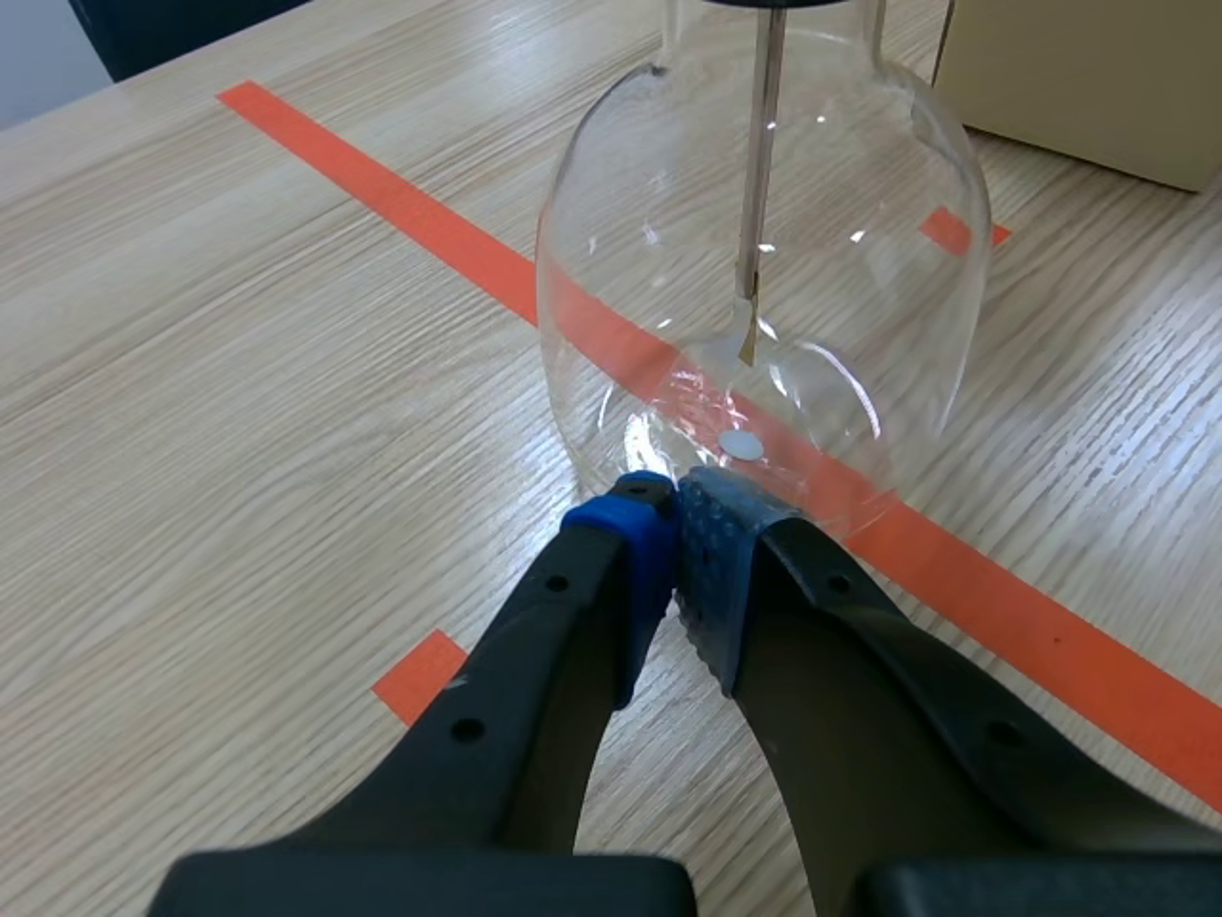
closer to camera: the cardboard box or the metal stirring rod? metal stirring rod
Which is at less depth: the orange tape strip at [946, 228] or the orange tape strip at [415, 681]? orange tape strip at [946, 228]
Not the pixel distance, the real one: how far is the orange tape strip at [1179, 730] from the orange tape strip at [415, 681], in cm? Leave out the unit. 15.8
